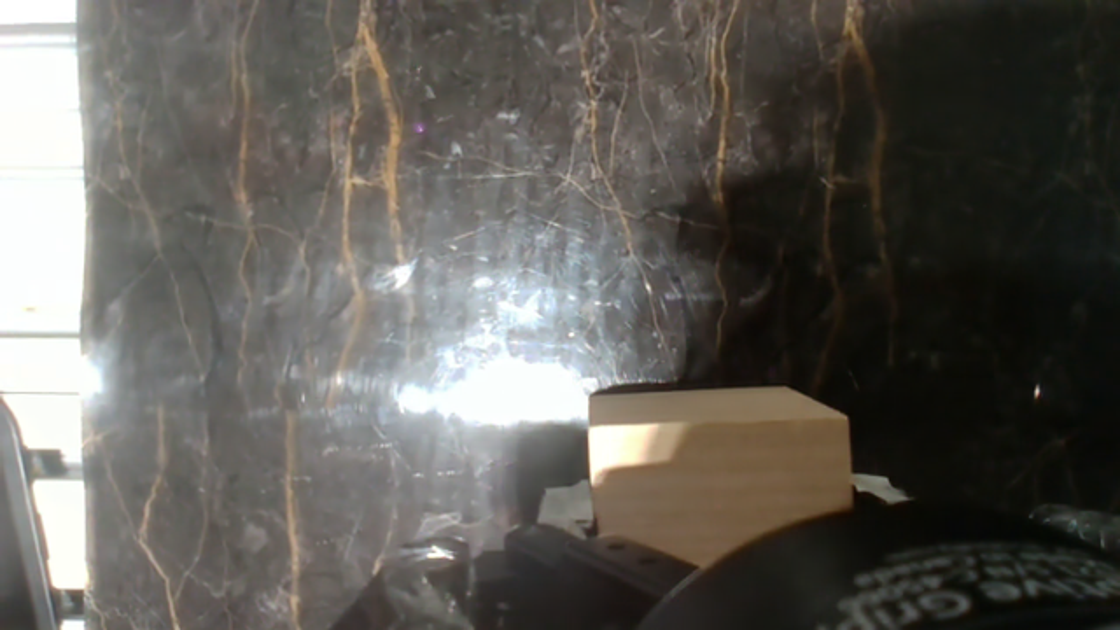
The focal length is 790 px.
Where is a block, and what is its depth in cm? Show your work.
Pixel: (721, 462)
Edges: (592, 482), (849, 471)
Size in pixels = √((849 - 592)² + (482 - 471)²) = 257 px
Real size ≈ 6.0 cm
Distance from the camera = focal length · real size / size in pixels = 790 · 6.0 / 257 = 18.4 cm
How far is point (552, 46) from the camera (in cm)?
24.2
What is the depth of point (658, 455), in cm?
18.4
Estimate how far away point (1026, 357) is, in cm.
23.9
